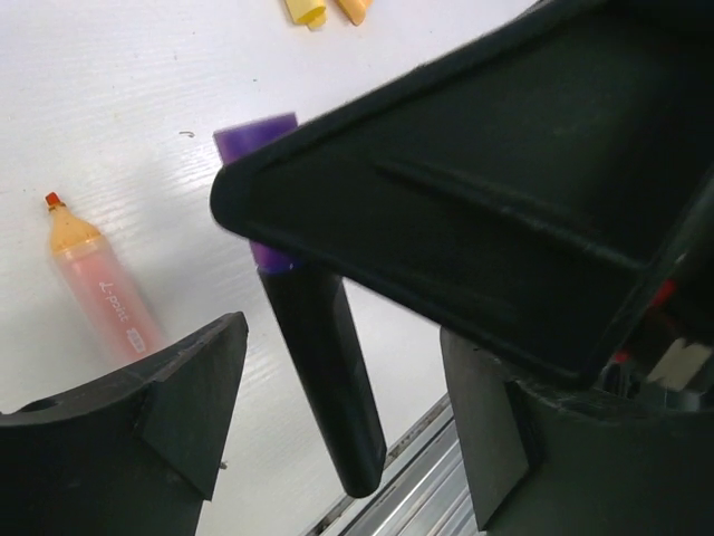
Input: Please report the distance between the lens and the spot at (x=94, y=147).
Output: 21.3 centimeters
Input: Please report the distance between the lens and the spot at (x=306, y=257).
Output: 8.7 centimeters
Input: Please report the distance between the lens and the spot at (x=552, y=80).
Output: 6.8 centimeters
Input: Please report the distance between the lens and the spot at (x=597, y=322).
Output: 7.2 centimeters
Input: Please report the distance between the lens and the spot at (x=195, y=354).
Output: 10.9 centimeters
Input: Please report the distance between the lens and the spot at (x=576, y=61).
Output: 6.6 centimeters
